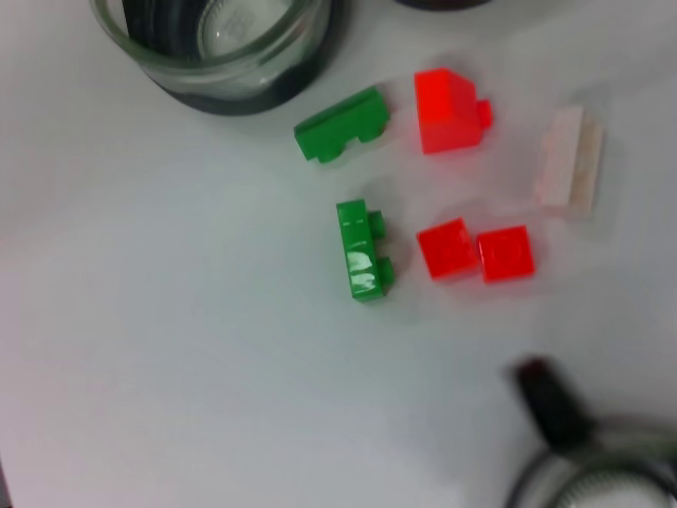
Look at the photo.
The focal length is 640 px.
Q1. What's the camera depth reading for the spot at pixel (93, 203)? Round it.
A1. 10 inches.

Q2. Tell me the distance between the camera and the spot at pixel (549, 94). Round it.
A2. 9 inches.

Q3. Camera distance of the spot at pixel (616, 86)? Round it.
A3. 9 inches.

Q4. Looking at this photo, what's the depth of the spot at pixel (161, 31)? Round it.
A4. 9 inches.

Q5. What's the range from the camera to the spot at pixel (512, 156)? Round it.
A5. 9 inches.

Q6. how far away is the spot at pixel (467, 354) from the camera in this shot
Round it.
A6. 8 inches.

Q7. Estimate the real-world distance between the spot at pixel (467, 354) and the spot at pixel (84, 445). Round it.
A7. 5 inches.

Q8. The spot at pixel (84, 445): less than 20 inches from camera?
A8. Yep.

